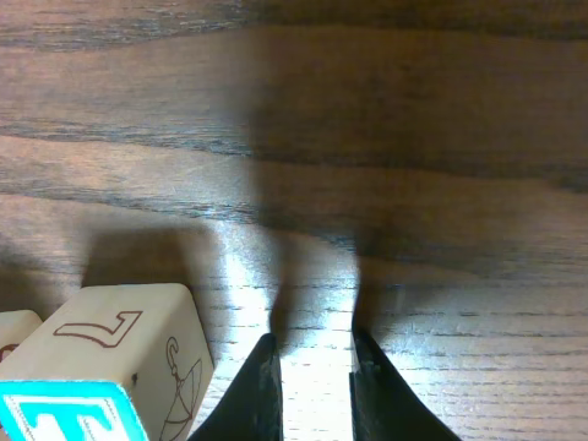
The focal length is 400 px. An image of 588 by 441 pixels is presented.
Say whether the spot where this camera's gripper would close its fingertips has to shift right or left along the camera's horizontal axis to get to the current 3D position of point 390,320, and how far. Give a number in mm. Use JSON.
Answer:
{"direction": "right", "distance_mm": 20}

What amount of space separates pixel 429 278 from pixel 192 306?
0.182ft

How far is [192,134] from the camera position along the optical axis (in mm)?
80

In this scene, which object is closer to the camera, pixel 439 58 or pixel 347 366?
pixel 439 58

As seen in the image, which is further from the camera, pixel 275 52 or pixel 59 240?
pixel 59 240

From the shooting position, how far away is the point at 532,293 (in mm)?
83

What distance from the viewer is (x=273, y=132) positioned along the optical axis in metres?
0.077

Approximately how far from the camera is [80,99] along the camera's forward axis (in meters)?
0.080

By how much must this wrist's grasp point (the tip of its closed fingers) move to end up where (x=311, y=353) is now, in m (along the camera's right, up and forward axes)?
(0.002, 0.001, 0.004)

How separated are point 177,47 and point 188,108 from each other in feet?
0.036

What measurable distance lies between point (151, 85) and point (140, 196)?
24mm

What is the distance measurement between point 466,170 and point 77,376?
8.0 cm

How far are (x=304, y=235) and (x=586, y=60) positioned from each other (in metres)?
0.059

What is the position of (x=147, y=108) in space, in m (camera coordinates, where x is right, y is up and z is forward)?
(-0.029, 0.022, 0.079)

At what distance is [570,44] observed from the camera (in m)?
0.064

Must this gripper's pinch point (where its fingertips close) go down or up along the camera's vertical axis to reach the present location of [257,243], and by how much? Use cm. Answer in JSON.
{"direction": "up", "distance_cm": 3.0}

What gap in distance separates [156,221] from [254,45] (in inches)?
1.70

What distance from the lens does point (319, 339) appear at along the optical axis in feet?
0.318

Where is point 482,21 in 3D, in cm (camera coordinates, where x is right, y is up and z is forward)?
(3.1, 3.3, 6.4)

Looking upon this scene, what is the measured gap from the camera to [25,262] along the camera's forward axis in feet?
0.328

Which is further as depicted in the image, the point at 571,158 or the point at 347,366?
the point at 347,366

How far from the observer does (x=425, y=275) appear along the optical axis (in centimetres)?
8.5

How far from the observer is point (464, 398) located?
0.322 ft

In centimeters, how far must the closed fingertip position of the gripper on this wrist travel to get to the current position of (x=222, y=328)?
2.2

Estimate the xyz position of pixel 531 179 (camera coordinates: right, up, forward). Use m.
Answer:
(0.045, 0.008, 0.074)
